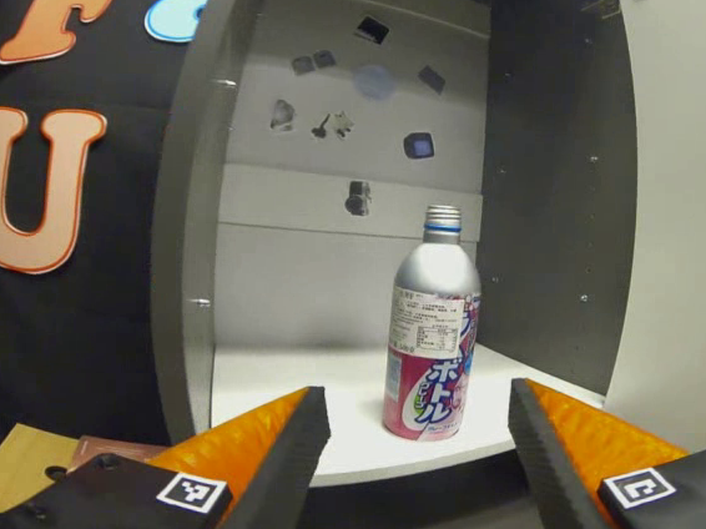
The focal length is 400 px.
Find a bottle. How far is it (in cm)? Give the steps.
Location: (433, 331)
Opposite edges: (390, 319), (476, 327)
Size in the image = √((476 − 390)² + (327 − 319)²) = 86 px
True size ≈ 5.9 cm
Distance from the camera = focal length × true size / size in the image = 400 × 5.9 / 86 = 27.4 cm
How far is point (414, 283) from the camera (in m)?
0.260
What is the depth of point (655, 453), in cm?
7.9
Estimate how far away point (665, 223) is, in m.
0.293
